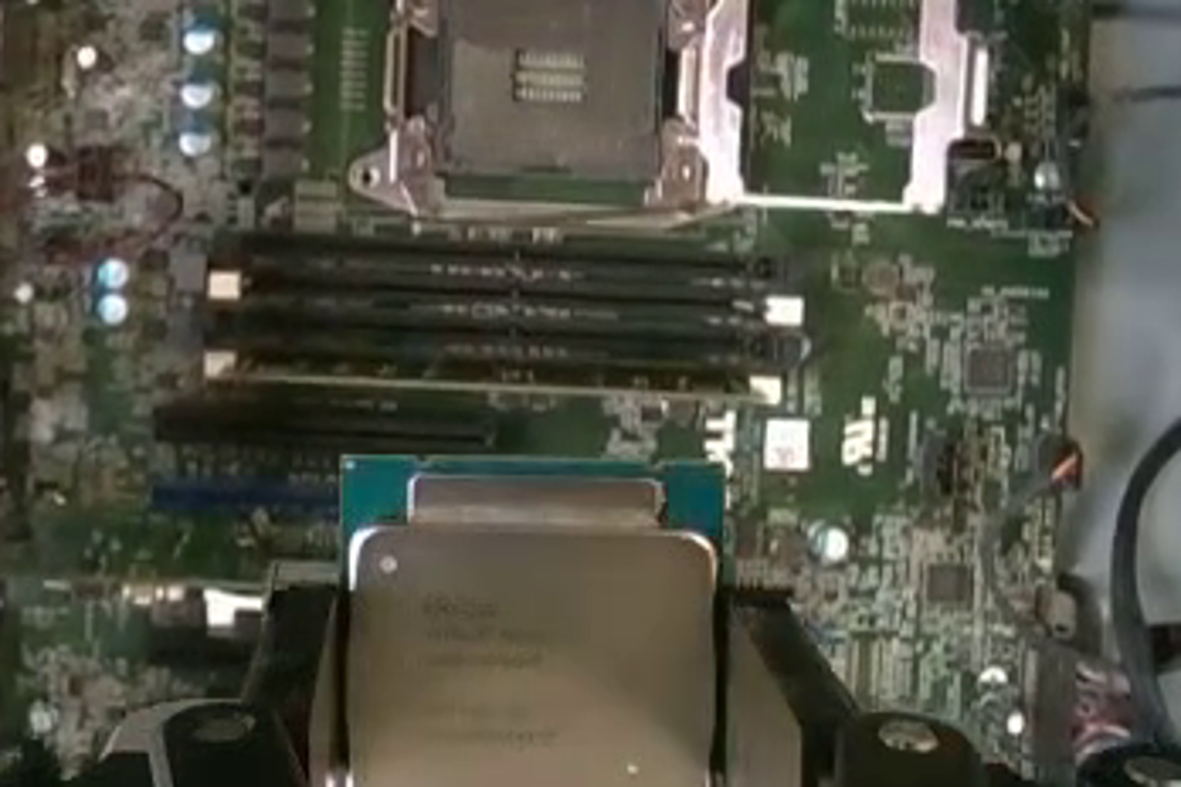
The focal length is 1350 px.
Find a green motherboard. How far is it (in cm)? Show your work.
Location: (751, 212)
Endpoints: (2, 241), (1074, 248)
Apparent size = sqrt((1074 - 2)^2 + (248 - 241)^2) = 1072 px
True size: about 28.6 cm
Distance = focal length * true size / apparent size = 1350 * 28.6 / 1072 = 36.0 cm
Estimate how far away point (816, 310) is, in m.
0.360
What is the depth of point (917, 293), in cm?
35.9
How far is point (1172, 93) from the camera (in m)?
0.371
